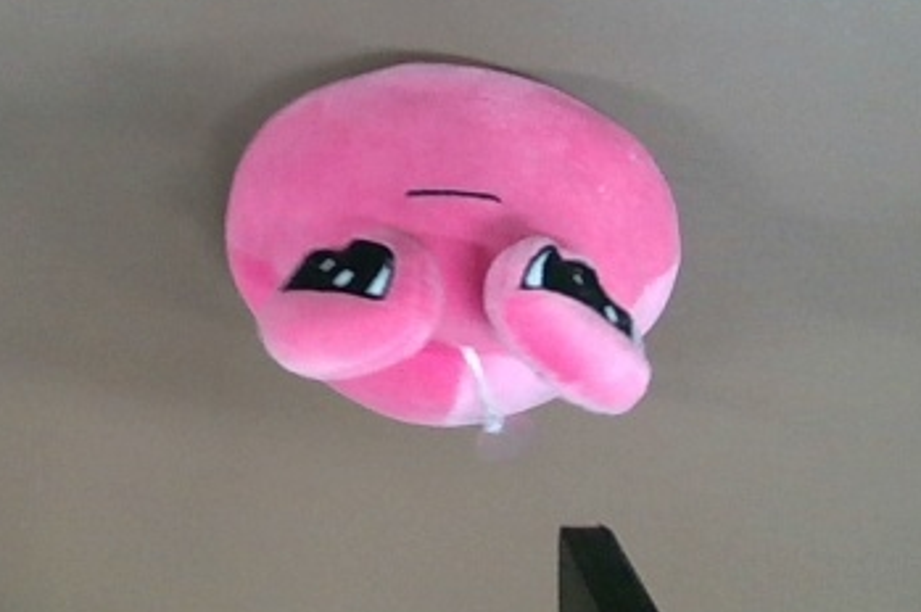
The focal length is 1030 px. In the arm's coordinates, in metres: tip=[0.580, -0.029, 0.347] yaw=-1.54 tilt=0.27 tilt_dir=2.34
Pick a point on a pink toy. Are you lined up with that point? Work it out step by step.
Pink toy: pixel (452, 238)
Spot straight below the gripper: (413, 151)
Error right in the image ≈ 0.017 m
Error up in the image ≈ -0.024 m
Image right, in the arm's axes = (cos(yaw), sin(yaw)) = (cos(-1.54), sin(-1.54)) = (0.031, -1.000)
Image up, in the arm's axes = (-sin(yaw), cos(yaw)) = (1.000, 0.031)
Move = error right × image right + error up × image up = 0.017 × (0.031, -1.000) + (-0.024) × (1.000, 0.031) = (-0.023, -0.018) m
Target = tip + move = (0.580, -0.029) + (-0.023, -0.018) = (0.557, -0.047) m
Length of the move = √((-0.023)² + (-0.018)²) = 0.029 m
Lined up (within 0.02 m)? 0.029 ≥ 0.02, so no
